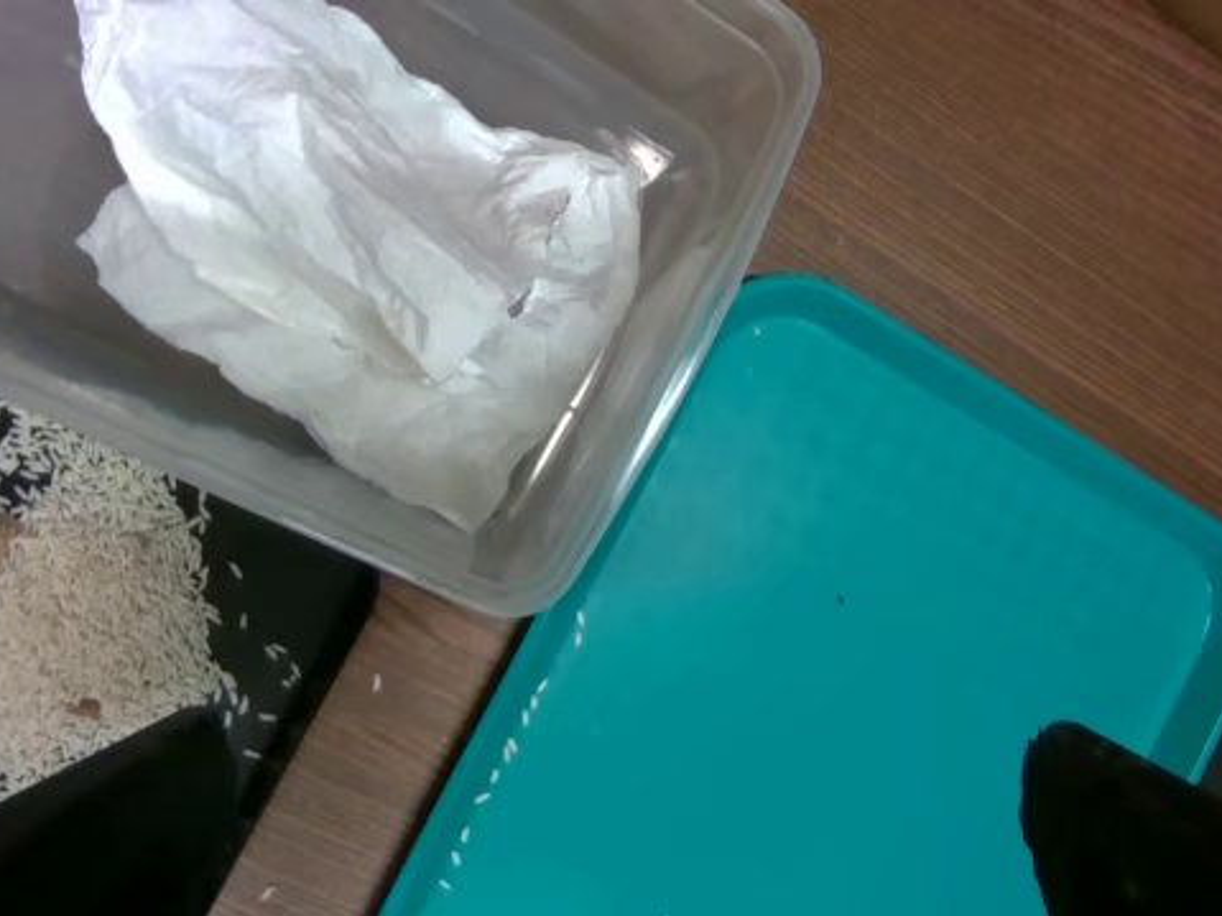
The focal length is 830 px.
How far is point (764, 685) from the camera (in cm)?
34.5
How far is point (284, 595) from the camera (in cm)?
30.5
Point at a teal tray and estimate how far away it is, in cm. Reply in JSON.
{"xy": [894, 583], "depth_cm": 35.4}
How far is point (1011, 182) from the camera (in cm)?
36.0
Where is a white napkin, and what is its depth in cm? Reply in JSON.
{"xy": [366, 246], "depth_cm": 24.9}
